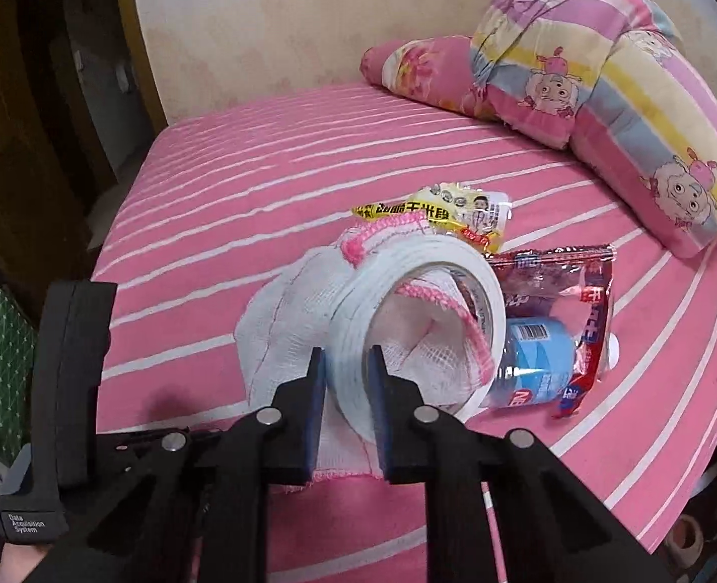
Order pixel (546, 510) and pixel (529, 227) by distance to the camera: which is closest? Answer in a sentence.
Pixel (546, 510) is closer to the camera.

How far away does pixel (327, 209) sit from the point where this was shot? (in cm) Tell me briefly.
Maybe 37.8 centimetres.

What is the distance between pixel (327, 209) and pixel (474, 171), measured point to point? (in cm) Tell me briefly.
About 24.3 centimetres, straight-line.

